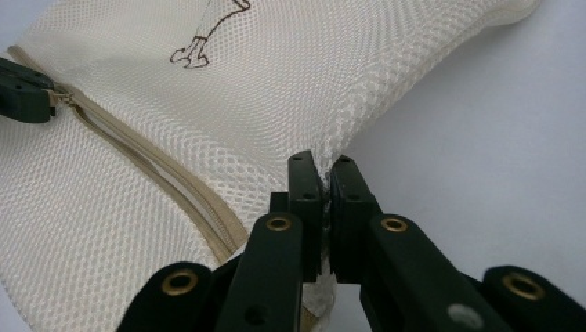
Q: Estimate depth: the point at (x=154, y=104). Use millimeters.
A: 174
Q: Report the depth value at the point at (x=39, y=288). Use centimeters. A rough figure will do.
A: 12
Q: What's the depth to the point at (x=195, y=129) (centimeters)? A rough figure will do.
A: 15
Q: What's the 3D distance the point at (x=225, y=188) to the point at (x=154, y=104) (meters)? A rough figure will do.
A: 0.09
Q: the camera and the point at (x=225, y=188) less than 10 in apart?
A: yep
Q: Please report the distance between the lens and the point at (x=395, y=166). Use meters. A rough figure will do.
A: 0.16
